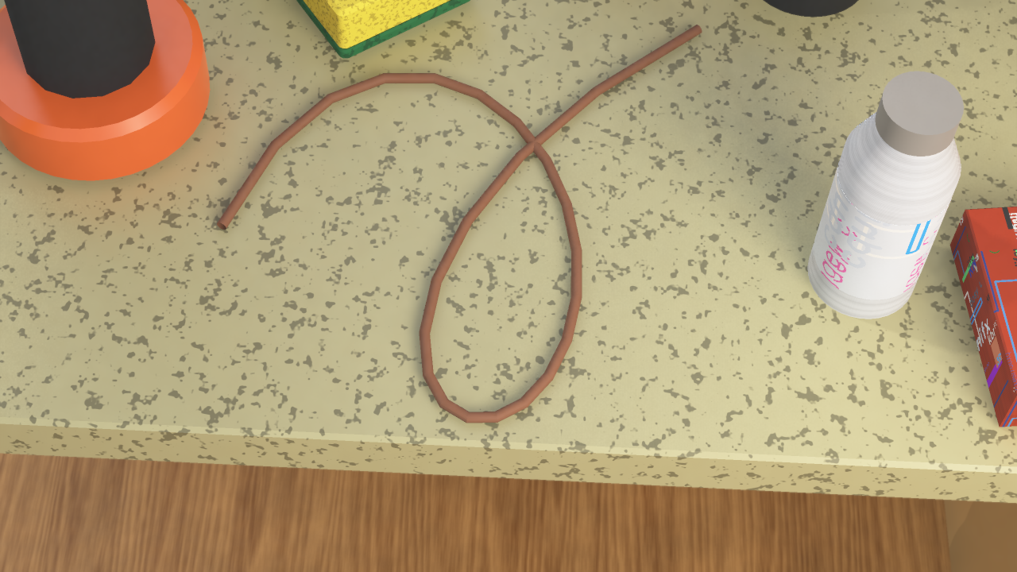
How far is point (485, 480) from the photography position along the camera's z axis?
1.51 m

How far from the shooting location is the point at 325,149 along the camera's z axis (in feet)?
2.55

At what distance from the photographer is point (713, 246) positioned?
0.76 meters

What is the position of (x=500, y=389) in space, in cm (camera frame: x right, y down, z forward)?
(-0.3, 4.2, 71.5)

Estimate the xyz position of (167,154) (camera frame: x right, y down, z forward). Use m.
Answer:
(-0.147, -0.057, 0.766)

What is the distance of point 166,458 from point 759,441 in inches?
9.44

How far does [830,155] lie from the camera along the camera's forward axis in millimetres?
784

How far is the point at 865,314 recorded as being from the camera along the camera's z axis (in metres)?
0.74

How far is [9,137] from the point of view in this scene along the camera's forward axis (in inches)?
29.70

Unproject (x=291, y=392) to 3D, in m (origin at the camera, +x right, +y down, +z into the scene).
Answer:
(-0.087, 0.043, 0.711)

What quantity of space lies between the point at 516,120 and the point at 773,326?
14.8 cm

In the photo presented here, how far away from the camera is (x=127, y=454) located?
72.0cm

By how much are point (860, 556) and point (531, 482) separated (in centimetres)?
28.1

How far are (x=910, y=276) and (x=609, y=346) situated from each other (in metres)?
0.12

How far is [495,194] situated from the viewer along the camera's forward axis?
764 millimetres

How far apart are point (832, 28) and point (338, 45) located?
0.750 ft

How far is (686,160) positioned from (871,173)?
0.13 metres

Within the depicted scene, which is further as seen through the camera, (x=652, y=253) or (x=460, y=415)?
(x=652, y=253)

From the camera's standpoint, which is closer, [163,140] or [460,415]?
[460,415]

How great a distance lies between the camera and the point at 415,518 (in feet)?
4.88
